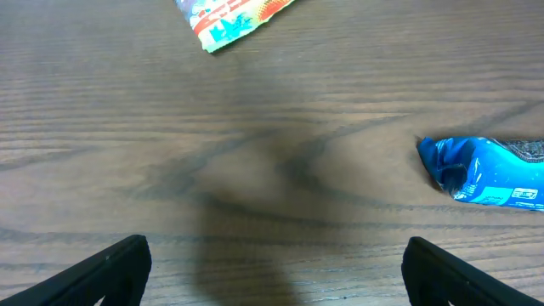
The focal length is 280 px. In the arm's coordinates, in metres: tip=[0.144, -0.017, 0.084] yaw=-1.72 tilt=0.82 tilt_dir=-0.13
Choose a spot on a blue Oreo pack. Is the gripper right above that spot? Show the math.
Blue Oreo pack: pixel (488, 170)
Spot straight below the gripper: (273, 254)
Offset right in the picture ≈ 0.128 m
Offset up in the picture ≈ 0.048 m
Picture right, in the arm's axes = (cos(yaw), sin(yaw)) = (cos(-1.72), sin(-1.72)) = (-0.149, -0.989)
Picture up, in the arm's axes = (-sin(yaw), cos(yaw)) = (0.989, -0.149)
Move = offset right * picture right + offset up * picture up = 0.128 * (-0.149, -0.989) + 0.048 * (0.989, -0.149) = (0.028, -0.134) m
New position = tip + move = (0.144, -0.017) + (0.028, -0.134) = (0.172, -0.151) m
Length of the move = sqrt(0.028^2 + (-0.134)^2) = 0.137 m
Lined up (within 0.02 m)? 0.137 >= 0.02, so no
